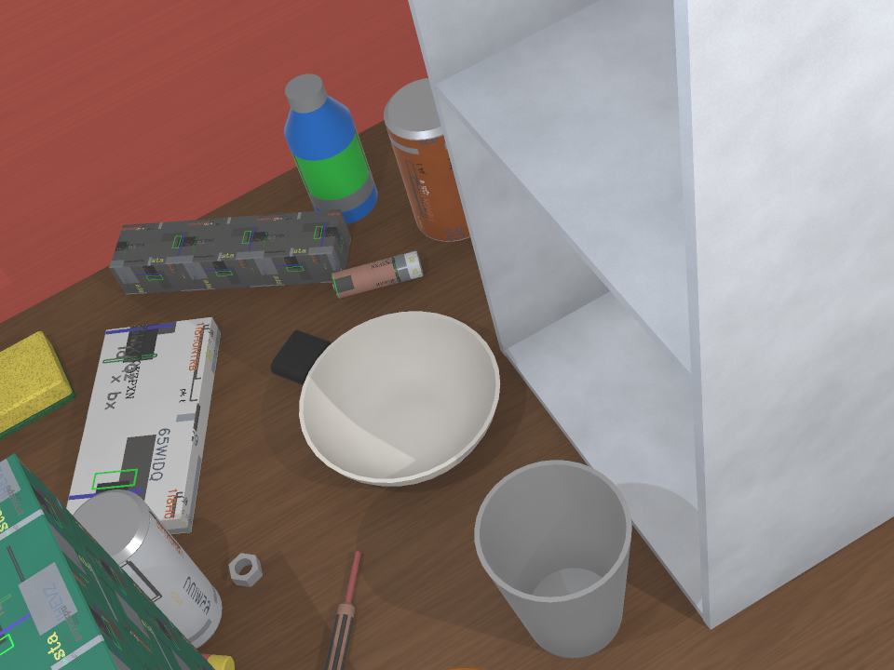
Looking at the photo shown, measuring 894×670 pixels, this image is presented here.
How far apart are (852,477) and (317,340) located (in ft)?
1.34

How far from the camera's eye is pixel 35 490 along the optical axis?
0.50 m

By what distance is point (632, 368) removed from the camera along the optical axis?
83.6 cm

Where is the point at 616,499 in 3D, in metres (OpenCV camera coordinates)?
(0.096, 0.093, 0.662)

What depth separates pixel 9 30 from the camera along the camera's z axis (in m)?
1.04

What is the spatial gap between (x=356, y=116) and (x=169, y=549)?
703mm

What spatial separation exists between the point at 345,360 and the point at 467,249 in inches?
5.93

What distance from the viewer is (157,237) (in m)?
0.97

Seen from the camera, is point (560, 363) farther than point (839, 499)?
Yes

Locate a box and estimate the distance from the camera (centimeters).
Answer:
[150, 418], 87.3 centimeters

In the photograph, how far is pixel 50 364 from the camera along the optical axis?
0.92 m

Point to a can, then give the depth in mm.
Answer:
(154, 561), 696 mm

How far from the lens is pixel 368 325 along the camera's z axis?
2.815ft

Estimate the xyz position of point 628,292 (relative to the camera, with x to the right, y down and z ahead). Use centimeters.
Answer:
(8.5, -2.0, 55.0)

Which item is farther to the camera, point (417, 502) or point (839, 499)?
point (417, 502)

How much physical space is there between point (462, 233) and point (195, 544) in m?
0.32

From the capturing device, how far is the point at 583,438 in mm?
808

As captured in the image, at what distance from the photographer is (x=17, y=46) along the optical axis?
1057 millimetres
